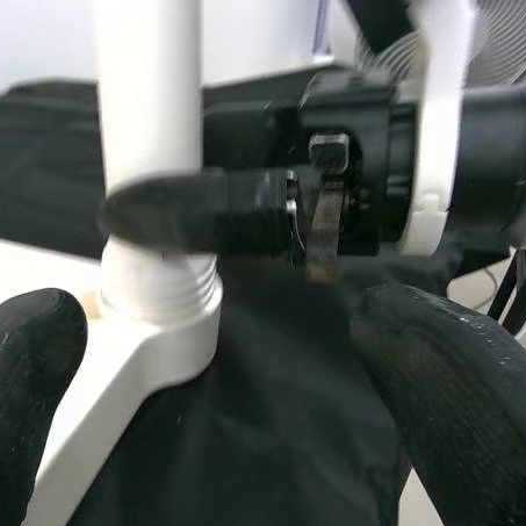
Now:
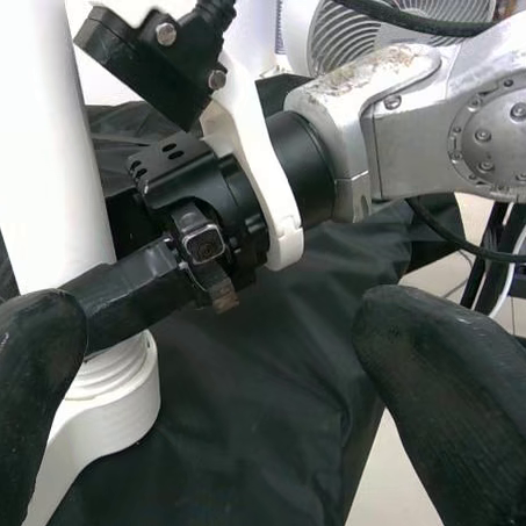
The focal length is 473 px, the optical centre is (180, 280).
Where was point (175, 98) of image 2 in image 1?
moved
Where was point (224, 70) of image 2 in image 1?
moved
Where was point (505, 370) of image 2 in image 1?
on the gripper
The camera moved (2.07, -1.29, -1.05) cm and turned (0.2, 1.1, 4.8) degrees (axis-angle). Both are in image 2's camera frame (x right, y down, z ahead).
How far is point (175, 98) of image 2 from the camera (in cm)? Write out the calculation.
Match in image 1: it moved, so can't triangulate
Estimated depth ≈ 14.8 cm
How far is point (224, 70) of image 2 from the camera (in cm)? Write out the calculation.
Match in image 1: it moved, so can't triangulate
Estimated depth ≈ 14.7 cm
